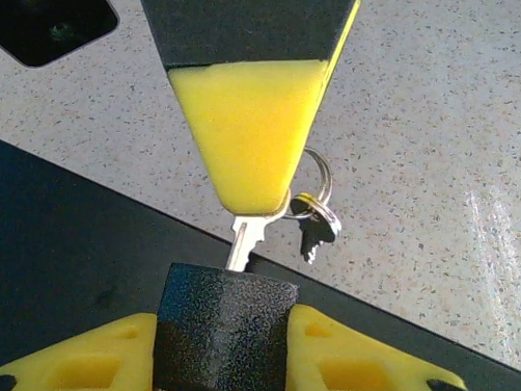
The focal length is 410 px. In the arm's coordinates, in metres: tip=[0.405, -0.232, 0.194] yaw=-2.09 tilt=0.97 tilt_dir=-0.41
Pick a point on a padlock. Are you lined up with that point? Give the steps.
Padlock: pixel (223, 339)
Spot straight below the gripper: (218, 336)
Offset right in the image ≈ 0.002 m
Offset up in the image ≈ -0.002 m
Image right, in the arm's axes = (cos(yaw), sin(yaw)) = (cos(-2.09), sin(-2.09)) = (-0.496, -0.868)
Image up, in the arm's axes = (-sin(yaw), cos(yaw)) = (0.868, -0.496)
Move = offset right × image right + offset up × image up = 0.002 × (-0.496, -0.868) + (-0.002) × (0.868, -0.496) = (-0.003, -0.001) m
New position = tip + move = (0.405, -0.232) + (-0.003, -0.001) = (0.402, -0.233) m
Distance to move = √((-0.003)² + (-0.001)²) = 0.003 m
Lined up (within 0.02 m)? 0.003 < 0.02, so yes
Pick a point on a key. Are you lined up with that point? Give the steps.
Key: pixel (244, 239)
Spot straight below the gripper: (218, 336)
Offset right in the image ≈ 0.006 m
Offset up in the image ≈ 0.023 m
Image right, in the arm's axes = (cos(yaw), sin(yaw)) = (cos(-2.09), sin(-2.09)) = (-0.496, -0.868)
Image up, in the arm's axes = (-sin(yaw), cos(yaw)) = (0.868, -0.496)
Move = offset right × image right + offset up × image up = 0.006 × (-0.496, -0.868) + 0.023 × (0.868, -0.496) = (0.017, -0.017) m
New position = tip + move = (0.405, -0.232) + (0.017, -0.017) = (0.422, -0.249) m
Distance to move = √(0.017² + (-0.017)²) = 0.024 m
Lined up (within 0.02 m)? 0.024 ≥ 0.02, so no
